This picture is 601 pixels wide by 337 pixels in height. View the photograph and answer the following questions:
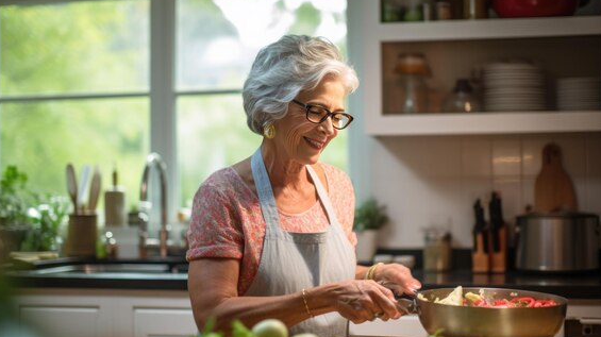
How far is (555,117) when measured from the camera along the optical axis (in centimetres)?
318

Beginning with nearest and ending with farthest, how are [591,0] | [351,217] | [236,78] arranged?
[351,217], [591,0], [236,78]

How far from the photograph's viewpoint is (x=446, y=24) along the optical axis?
3.27 m

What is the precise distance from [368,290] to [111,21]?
2793mm

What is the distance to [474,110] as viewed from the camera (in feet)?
10.7

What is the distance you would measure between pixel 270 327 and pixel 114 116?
294cm

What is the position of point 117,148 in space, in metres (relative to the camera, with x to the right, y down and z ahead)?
(-0.93, -0.10, 4.03)

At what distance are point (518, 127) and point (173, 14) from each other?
1.76m

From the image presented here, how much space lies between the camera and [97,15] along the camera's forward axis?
403 centimetres

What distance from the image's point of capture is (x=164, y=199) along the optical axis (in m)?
3.67

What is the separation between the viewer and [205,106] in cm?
390

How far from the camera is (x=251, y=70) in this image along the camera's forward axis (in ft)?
6.72

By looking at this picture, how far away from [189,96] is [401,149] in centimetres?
109

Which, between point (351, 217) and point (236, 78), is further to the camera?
point (236, 78)

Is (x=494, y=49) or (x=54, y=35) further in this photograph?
(x=54, y=35)

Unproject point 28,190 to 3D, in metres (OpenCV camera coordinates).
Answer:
(-1.35, 0.11, 3.93)

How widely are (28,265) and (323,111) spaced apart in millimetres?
1924

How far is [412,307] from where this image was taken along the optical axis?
1.68m

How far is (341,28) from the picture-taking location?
149 inches

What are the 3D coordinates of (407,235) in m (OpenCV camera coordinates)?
(0.48, 0.30, 3.58)

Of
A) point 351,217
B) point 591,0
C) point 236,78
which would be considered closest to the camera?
point 351,217

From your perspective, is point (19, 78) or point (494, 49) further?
point (19, 78)

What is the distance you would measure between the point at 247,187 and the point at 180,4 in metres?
2.13
